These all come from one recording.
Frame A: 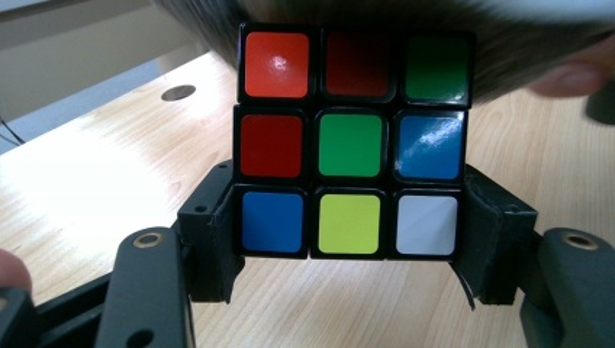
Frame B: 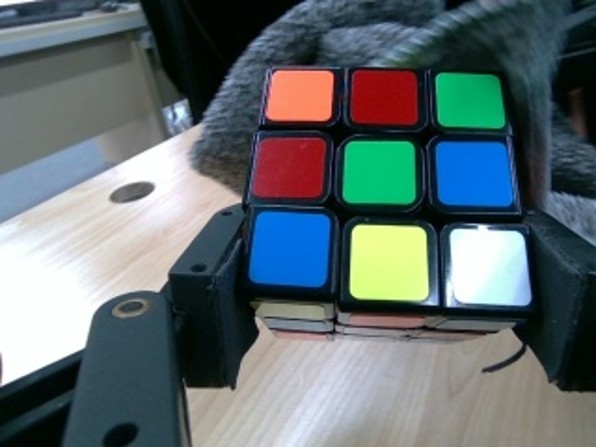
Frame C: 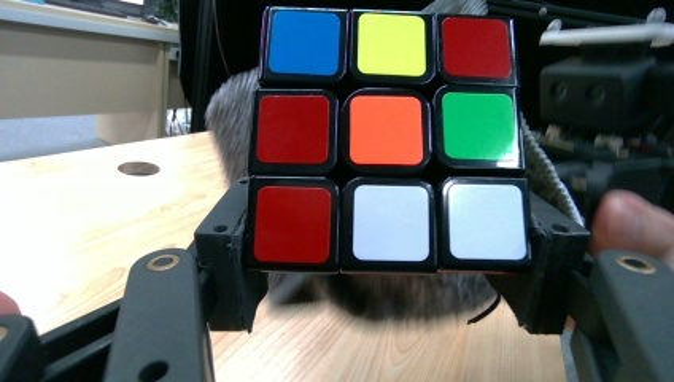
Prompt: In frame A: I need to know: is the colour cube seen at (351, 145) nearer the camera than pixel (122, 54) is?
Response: Yes

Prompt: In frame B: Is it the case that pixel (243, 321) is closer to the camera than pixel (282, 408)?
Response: Yes

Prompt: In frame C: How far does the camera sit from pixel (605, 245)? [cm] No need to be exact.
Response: Around 13 cm

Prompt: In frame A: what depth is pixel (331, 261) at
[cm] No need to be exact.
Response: Around 21 cm

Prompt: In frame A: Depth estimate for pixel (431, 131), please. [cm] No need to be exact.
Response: Around 8 cm

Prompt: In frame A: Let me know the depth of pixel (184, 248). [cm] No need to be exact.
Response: Around 7 cm

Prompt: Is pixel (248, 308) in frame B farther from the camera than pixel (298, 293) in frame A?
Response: No

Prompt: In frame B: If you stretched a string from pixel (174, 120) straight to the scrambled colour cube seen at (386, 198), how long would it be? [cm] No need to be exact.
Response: Around 204 cm

